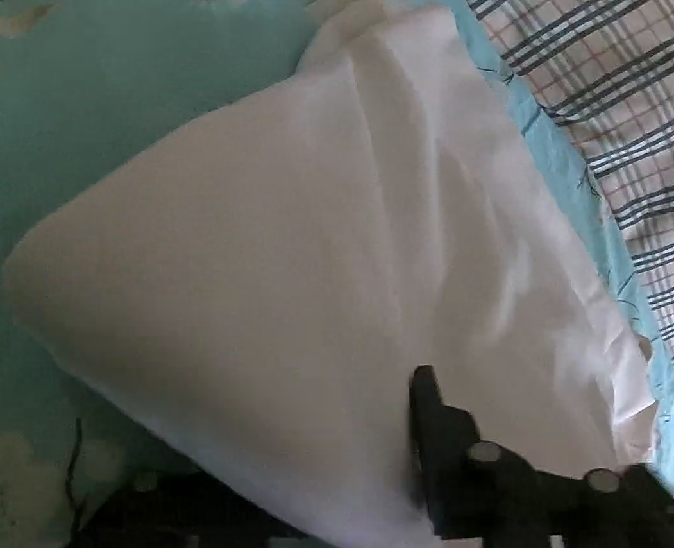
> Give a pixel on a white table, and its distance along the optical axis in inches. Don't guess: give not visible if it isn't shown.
not visible
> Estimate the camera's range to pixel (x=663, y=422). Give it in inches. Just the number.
16.4
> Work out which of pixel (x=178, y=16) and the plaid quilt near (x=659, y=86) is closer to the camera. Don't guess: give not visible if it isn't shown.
pixel (x=178, y=16)
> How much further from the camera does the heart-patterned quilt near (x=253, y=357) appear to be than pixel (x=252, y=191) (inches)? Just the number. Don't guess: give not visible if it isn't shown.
not visible
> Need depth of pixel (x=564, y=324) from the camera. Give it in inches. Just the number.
7.4
